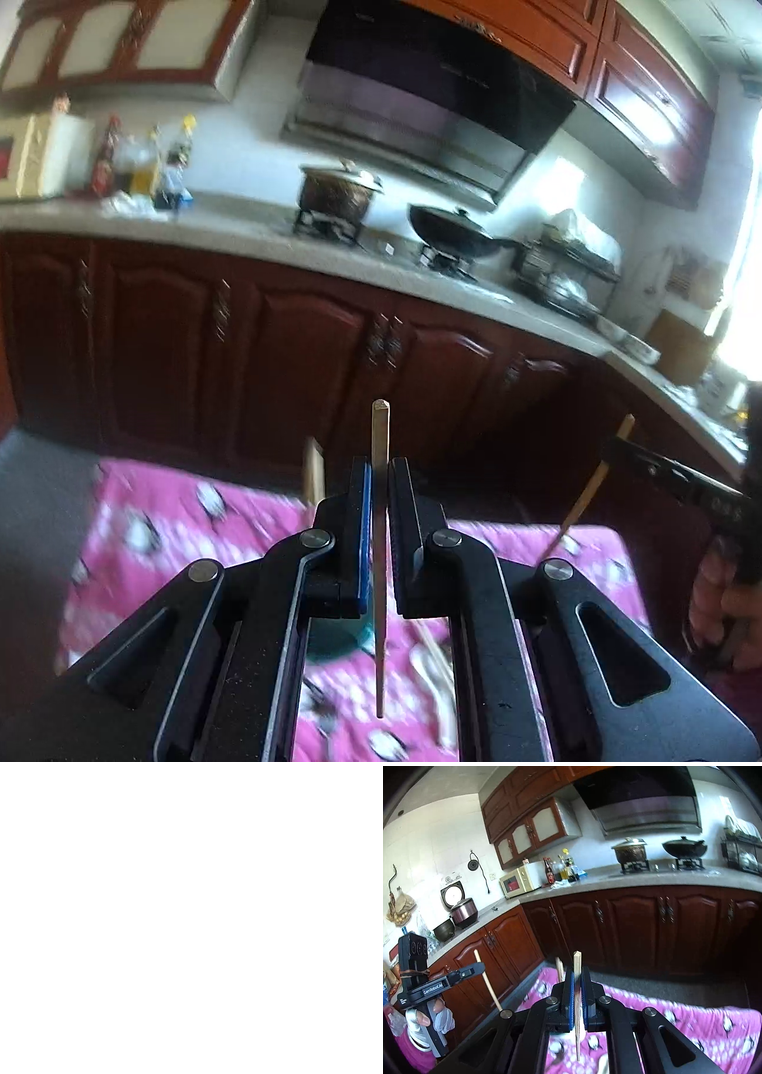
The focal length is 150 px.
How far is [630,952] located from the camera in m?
0.973

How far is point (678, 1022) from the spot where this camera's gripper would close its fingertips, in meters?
0.352

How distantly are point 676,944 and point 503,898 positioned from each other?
1.851 m

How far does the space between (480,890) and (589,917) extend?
1.328 metres

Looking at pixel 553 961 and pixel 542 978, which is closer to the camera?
pixel 542 978

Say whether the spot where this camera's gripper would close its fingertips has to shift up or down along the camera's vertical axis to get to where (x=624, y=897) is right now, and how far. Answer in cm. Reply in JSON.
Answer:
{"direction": "up", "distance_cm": 25.1}

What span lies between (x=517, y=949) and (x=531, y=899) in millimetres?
490

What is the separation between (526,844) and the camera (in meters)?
1.227

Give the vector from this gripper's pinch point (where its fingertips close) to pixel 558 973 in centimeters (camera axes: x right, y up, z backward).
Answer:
(-3.9, -6.3, -22.9)

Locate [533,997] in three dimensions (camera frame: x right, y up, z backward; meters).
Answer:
(-0.166, -0.256, -0.542)

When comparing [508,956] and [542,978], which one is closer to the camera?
[542,978]

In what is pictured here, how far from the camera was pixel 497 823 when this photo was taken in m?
1.168

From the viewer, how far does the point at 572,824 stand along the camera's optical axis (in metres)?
1.050

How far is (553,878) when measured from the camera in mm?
1310

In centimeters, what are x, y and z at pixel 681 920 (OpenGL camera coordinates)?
(60.6, 7.7, -65.7)

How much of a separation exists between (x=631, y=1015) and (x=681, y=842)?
3.130ft

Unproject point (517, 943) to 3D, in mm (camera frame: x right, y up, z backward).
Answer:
(-531, -86, -1310)

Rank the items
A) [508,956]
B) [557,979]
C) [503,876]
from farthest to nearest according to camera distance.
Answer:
1. [503,876]
2. [508,956]
3. [557,979]

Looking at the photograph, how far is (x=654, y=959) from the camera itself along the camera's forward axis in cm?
89.3

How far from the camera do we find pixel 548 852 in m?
1.485

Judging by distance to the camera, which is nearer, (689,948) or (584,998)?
(584,998)

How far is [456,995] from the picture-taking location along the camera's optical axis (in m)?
0.809

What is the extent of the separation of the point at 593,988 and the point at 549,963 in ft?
5.149

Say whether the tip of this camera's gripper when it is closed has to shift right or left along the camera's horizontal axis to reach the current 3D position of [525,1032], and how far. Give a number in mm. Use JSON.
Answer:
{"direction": "left", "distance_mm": 24}

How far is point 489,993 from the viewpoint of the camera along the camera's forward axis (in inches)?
41.85

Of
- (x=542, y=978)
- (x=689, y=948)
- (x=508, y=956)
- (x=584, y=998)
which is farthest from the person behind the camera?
(x=508, y=956)

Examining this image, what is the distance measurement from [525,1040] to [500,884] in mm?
1939
